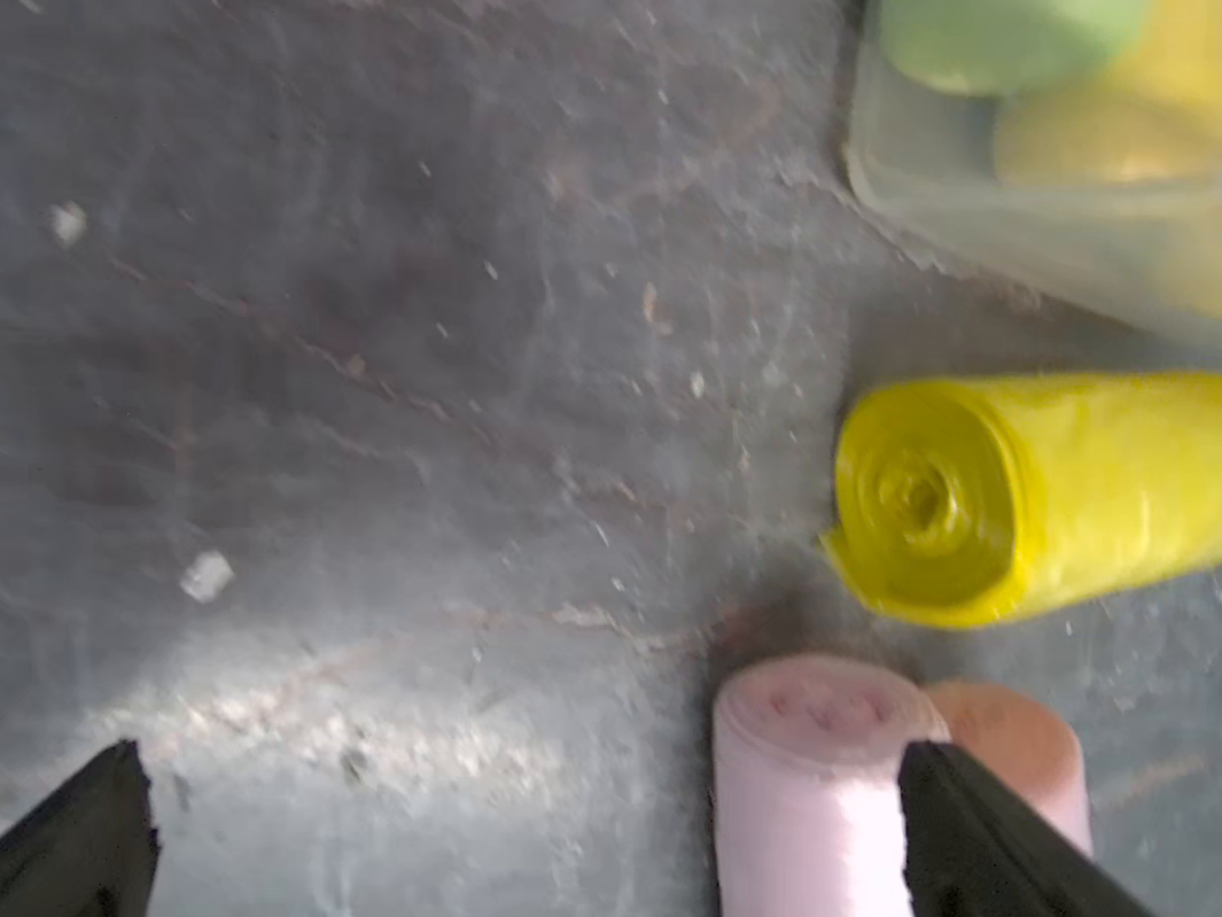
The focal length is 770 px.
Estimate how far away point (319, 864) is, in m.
0.147
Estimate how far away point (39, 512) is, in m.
0.123
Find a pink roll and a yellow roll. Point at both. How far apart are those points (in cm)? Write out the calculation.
Pink roll: at (816, 722), depth ≈ 15.8 cm
Yellow roll: at (1022, 492), depth ≈ 15.2 cm
Difference in the image plane ≈ 5.9 cm
Depth difference = 15.8 − 15.2 = 0.6 cm
Straight-line distance = √(difference in the image plane² + depth difference²) = √(5.9² + 0.6²) = 5.9 cm
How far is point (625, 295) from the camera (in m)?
0.165
